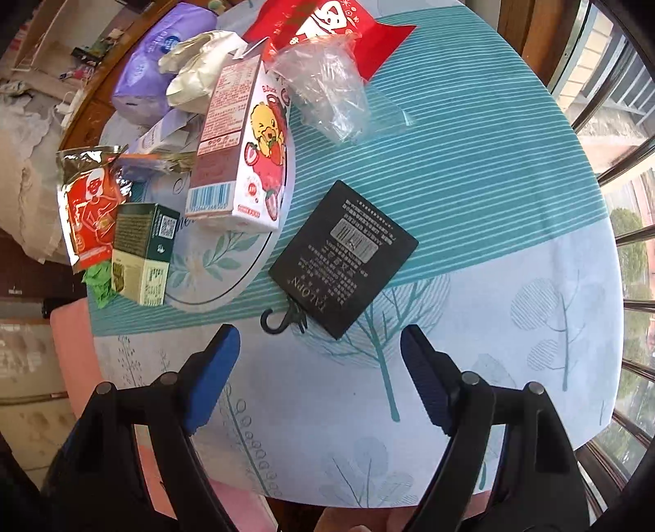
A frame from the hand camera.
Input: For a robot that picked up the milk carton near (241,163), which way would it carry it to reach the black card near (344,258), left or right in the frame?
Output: Right
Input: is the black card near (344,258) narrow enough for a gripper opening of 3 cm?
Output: No
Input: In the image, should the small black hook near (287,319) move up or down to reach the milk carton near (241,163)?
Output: Up
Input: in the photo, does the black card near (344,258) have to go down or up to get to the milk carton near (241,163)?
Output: Up
